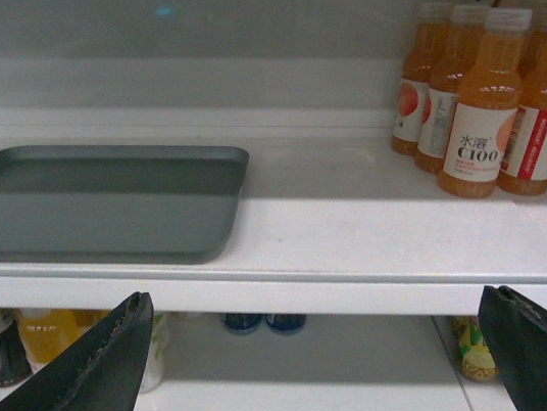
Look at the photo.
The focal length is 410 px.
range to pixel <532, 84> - 442 millimeters
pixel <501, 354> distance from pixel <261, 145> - 540 millimeters
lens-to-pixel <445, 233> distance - 409 millimeters
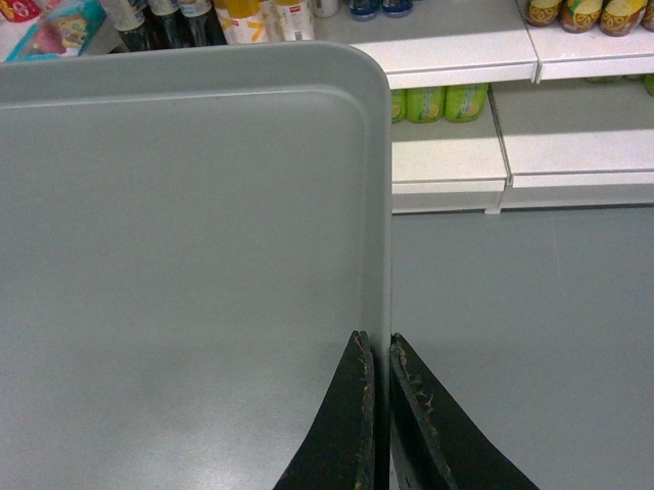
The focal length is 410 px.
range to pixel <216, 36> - 862 millimeters
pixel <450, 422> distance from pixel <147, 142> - 144 millimeters
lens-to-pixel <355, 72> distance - 147 millimeters
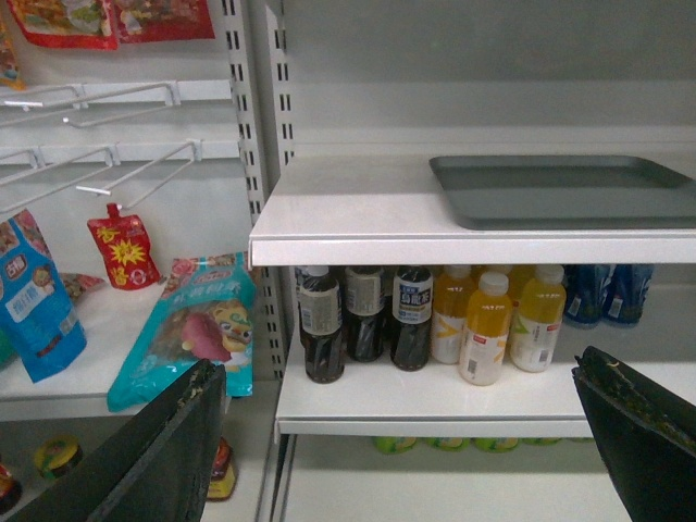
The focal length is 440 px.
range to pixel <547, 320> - 661 millimeters
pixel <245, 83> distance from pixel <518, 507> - 881 millimeters
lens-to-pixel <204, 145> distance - 766 millimeters
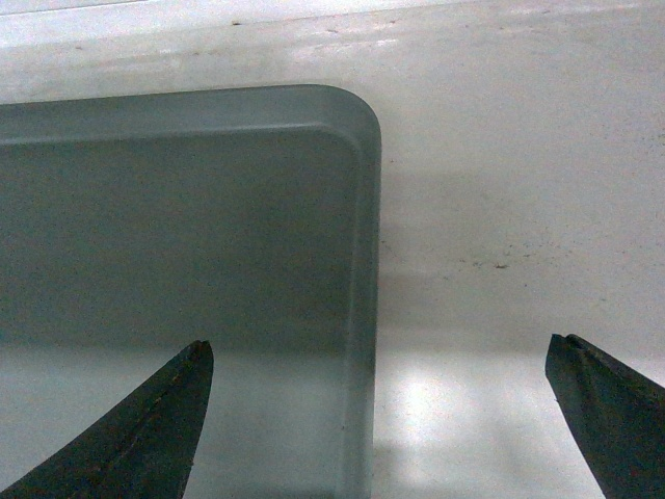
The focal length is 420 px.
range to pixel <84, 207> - 180 millimeters
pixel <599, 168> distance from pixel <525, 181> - 28 millimeters
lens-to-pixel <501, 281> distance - 136 millimeters
